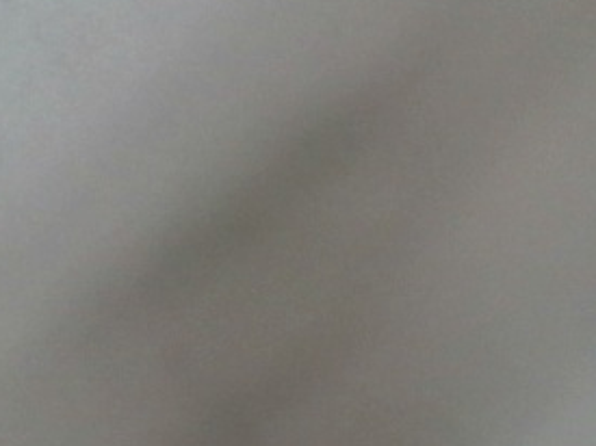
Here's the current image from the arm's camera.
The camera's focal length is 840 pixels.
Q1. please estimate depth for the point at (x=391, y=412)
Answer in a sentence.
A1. The point at (x=391, y=412) is at a depth of 53.9 cm.

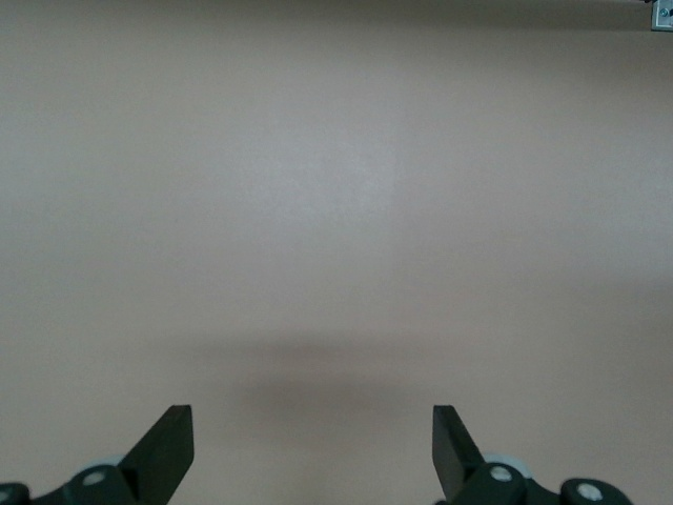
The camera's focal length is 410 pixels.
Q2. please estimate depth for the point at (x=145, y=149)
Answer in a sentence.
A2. The point at (x=145, y=149) is at a depth of 58.6 cm.

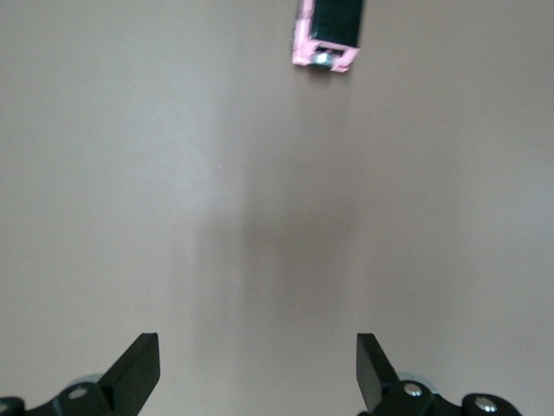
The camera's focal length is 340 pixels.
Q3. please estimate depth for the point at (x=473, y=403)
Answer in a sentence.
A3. The point at (x=473, y=403) is at a depth of 9.5 cm.

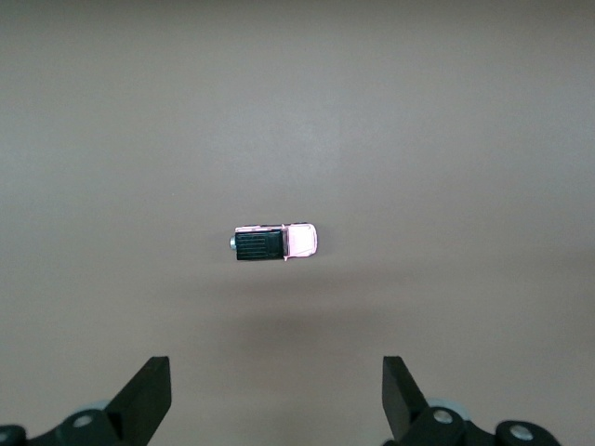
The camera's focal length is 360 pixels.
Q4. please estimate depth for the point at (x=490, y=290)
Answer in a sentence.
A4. The point at (x=490, y=290) is at a depth of 58.3 cm.

